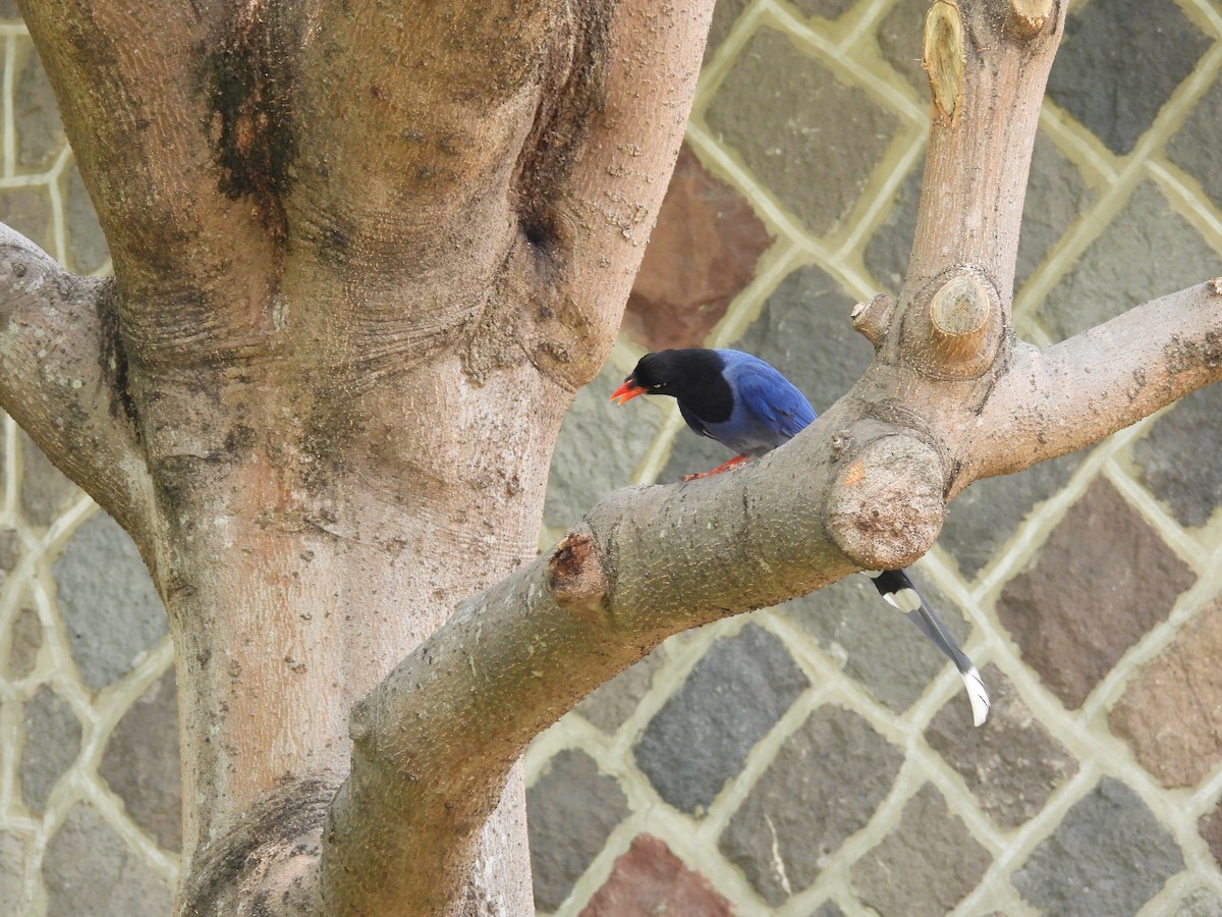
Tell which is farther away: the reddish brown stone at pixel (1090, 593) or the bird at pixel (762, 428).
the reddish brown stone
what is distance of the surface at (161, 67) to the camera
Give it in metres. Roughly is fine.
1.66 m
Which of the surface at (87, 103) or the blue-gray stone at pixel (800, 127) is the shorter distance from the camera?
the surface at (87, 103)
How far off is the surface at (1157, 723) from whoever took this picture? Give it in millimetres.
2590 mm
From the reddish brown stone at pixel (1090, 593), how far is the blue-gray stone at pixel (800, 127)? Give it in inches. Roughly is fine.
27 in
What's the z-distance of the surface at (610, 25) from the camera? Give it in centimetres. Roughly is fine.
181 cm
